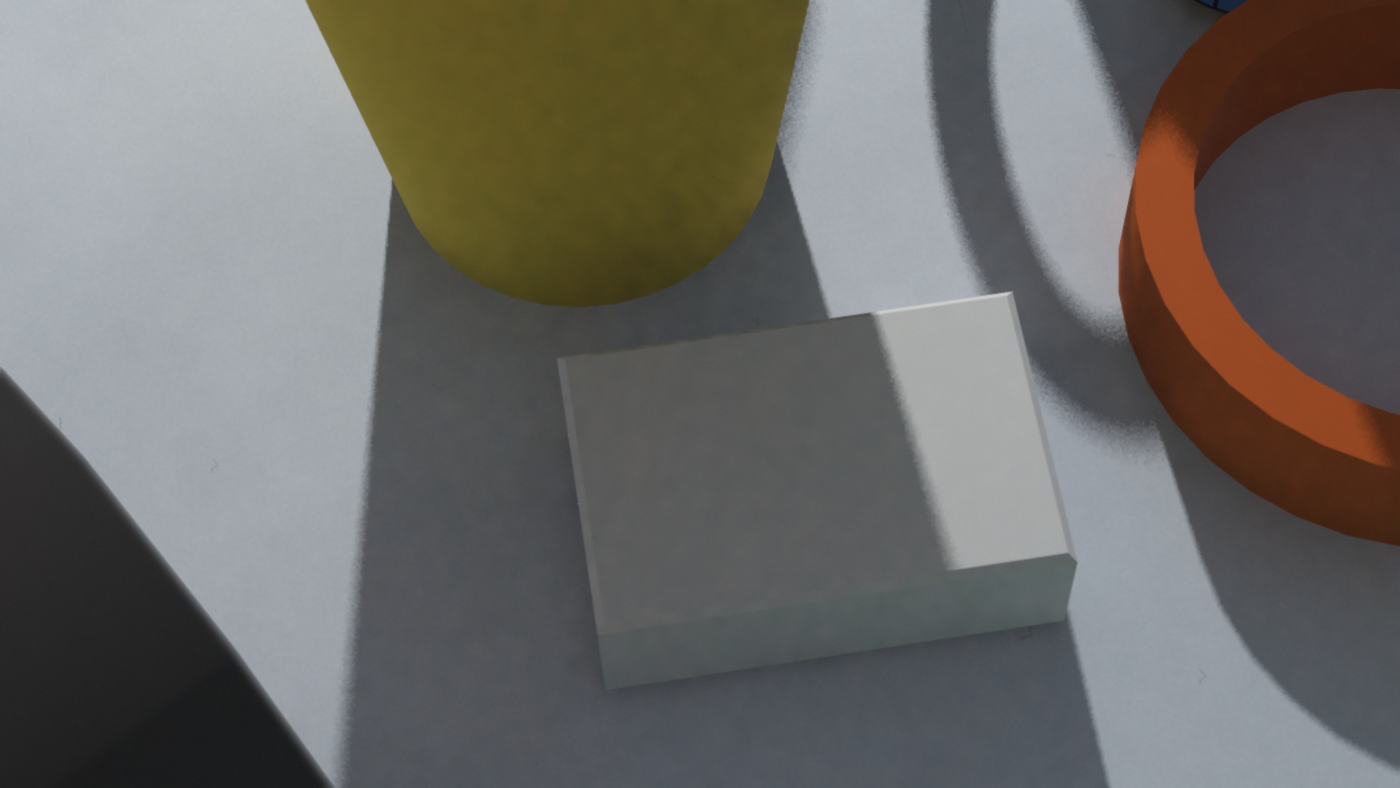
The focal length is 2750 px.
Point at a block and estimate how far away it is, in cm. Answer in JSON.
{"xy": [815, 490], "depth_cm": 40.1}
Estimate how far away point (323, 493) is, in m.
0.43
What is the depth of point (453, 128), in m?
0.39
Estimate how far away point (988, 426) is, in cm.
40.5
